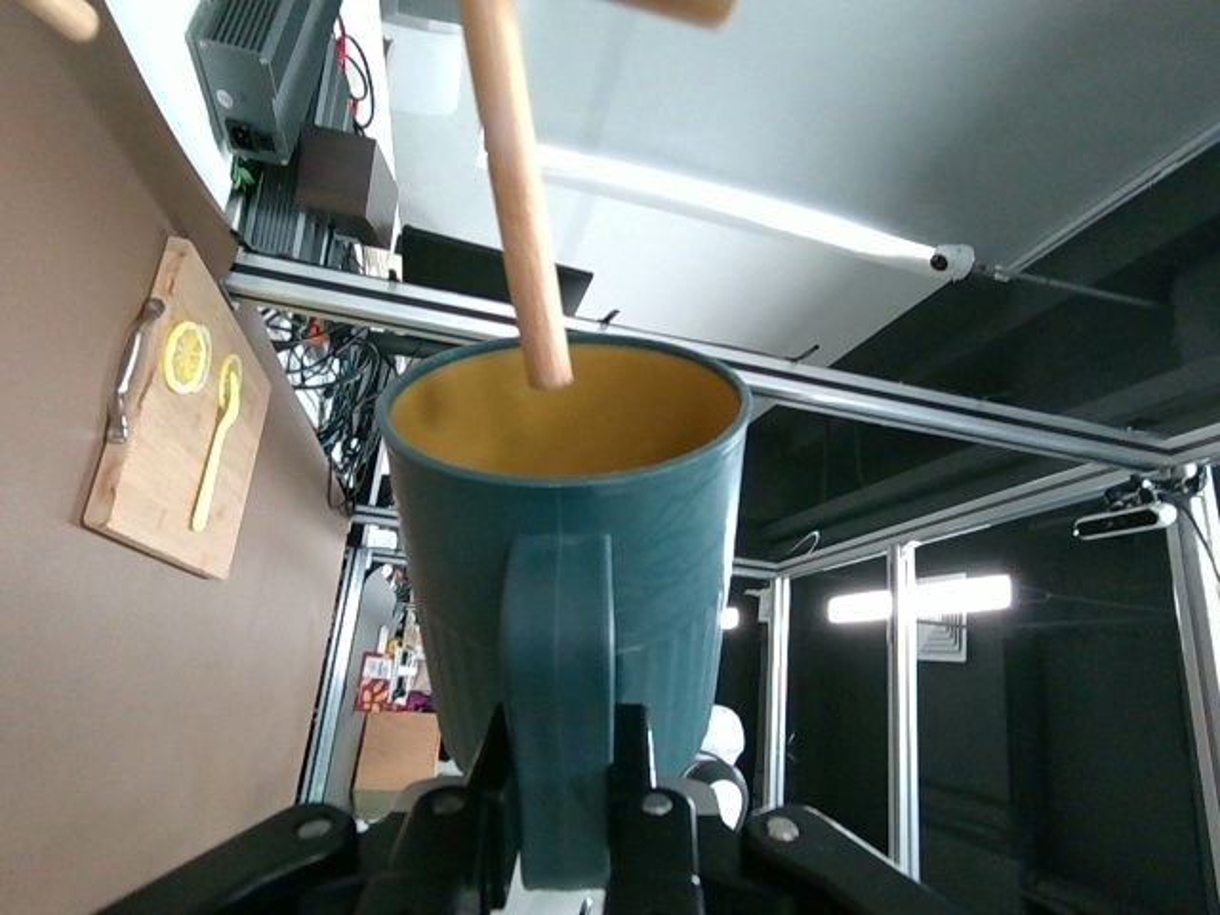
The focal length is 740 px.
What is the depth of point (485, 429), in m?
0.19
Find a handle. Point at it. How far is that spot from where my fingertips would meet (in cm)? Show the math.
Where the fingertips would meet: pixel (569, 745), depth ≈ 16.4 cm
Handle: pixel (559, 687), depth ≈ 12.0 cm
Forward = object depth - fingertip depth = 12.0 - 16.4 = -4.4 cm
Right of the fingertips ≈ 0.1 cm
Down from the fingertips ≈ -2.6 cm
Total distance = sqrt(forward^2 + right^2 + down^2) = sqrt((-4.4)^2 + 0.1^2 + (-2.6)^2) = 5.1 cm
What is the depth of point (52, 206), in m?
0.43
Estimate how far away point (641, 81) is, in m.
2.83
